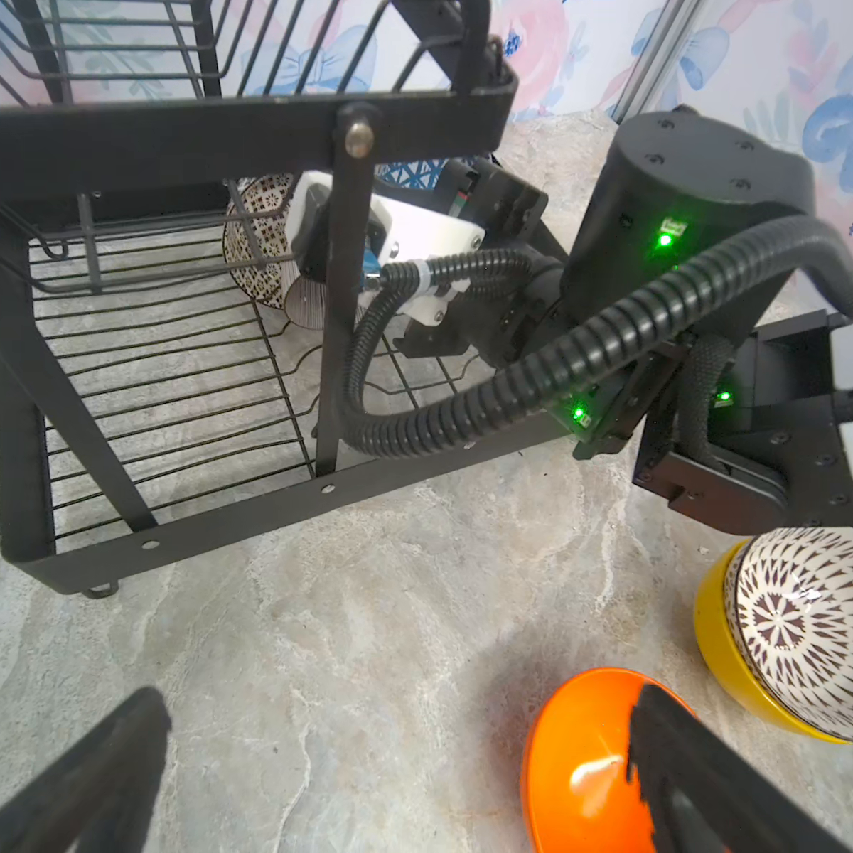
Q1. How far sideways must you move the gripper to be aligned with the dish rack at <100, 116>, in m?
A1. 0.06 metres to the left

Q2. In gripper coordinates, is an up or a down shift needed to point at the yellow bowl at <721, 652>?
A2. down

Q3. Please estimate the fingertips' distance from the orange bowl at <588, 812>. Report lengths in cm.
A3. 25 centimetres

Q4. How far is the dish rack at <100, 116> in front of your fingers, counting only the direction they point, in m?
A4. 0.06 metres

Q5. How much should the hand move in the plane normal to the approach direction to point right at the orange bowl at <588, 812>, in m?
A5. 0.11 metres to the right, 0.20 metres down

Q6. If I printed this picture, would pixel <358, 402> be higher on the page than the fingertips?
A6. yes

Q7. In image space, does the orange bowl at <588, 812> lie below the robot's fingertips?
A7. yes

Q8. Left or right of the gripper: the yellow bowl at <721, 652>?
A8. right

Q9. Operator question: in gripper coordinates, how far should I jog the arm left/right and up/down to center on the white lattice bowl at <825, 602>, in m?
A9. 0.28 metres to the right, 0.14 metres down

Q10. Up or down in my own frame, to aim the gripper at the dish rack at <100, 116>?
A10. up

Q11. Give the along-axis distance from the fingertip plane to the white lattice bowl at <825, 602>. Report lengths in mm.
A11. 170 millimetres

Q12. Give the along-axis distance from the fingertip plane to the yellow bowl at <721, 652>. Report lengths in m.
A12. 0.14 metres

